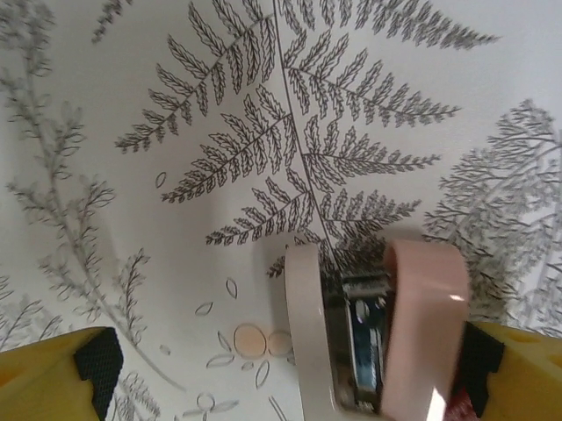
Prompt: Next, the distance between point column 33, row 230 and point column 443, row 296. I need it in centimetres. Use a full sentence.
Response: The distance separating point column 33, row 230 and point column 443, row 296 is roughly 12.1 cm.

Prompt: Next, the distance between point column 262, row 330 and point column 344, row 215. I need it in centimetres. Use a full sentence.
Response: The distance separating point column 262, row 330 and point column 344, row 215 is roughly 4.5 cm.

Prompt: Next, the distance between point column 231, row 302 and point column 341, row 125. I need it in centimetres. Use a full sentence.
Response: The distance separating point column 231, row 302 and point column 341, row 125 is roughly 6.2 cm.

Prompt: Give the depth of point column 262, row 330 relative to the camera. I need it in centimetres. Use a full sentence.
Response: From where the picture was taken, point column 262, row 330 is about 10.8 cm away.

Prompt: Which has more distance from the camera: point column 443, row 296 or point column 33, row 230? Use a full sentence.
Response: Checking point column 33, row 230 against point column 443, row 296, the farther from the camera turns out to be point column 33, row 230.

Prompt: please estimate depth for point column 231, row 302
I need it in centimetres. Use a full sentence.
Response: Judging by eye, point column 231, row 302 is 10.7 cm from the camera.

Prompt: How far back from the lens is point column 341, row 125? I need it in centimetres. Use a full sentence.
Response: From where the picture was taken, point column 341, row 125 is about 9.1 cm away.

